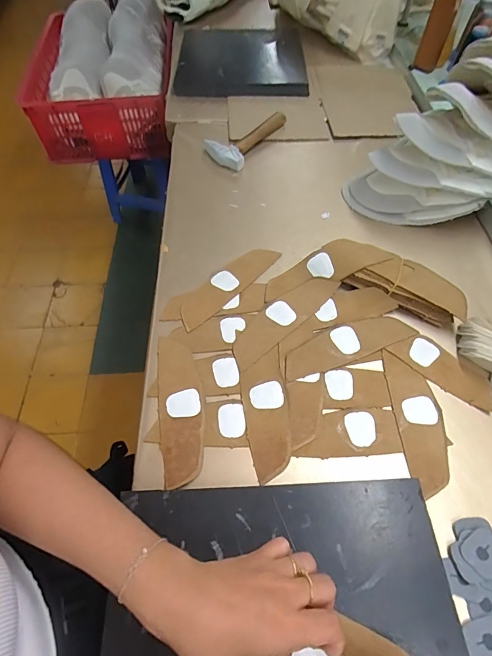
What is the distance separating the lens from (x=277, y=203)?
2.082ft

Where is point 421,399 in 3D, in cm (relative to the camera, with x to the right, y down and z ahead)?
(21.0, 8.6, 44.4)

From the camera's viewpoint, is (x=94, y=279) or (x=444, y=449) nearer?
(x=444, y=449)

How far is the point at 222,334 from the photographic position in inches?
19.41

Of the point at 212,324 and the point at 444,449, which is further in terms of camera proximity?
the point at 212,324

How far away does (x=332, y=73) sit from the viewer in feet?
2.946

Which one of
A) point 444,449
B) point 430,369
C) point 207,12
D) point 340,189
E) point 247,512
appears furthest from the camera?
point 207,12

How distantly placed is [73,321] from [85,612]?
1151mm

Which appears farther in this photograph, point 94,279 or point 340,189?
point 94,279

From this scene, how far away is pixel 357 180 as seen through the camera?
634mm

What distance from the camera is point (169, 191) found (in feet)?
2.141

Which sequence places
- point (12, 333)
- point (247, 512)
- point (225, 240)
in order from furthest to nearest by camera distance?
point (12, 333) → point (225, 240) → point (247, 512)

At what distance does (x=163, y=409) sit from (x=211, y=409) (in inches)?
2.23

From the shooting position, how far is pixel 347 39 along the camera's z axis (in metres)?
0.881

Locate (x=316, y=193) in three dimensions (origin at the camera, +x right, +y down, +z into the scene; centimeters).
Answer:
(12.5, -23.7, 65.5)

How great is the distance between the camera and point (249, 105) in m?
0.775

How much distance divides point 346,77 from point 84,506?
3.383ft

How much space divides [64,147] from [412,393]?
1196 mm

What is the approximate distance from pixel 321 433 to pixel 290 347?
11.5 centimetres

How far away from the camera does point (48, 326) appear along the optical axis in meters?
1.361

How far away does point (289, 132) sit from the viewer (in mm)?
744

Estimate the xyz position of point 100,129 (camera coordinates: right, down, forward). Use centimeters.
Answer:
(-41.5, -56.6, 105.8)
